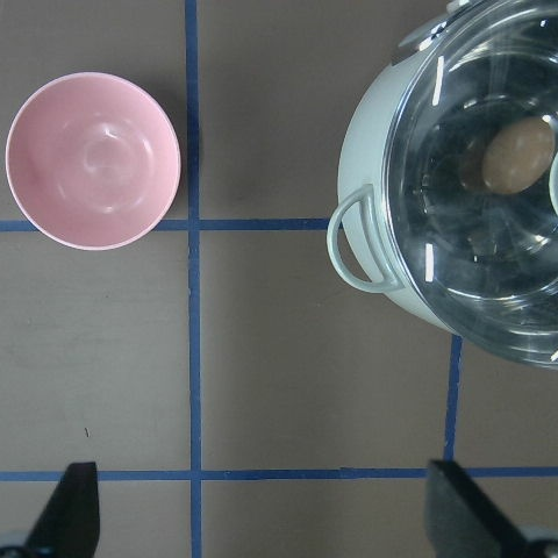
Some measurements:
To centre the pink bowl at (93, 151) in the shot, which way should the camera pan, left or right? left
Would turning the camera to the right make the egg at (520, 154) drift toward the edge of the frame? no
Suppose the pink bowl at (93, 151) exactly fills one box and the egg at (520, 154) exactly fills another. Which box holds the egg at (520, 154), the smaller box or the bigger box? the smaller box
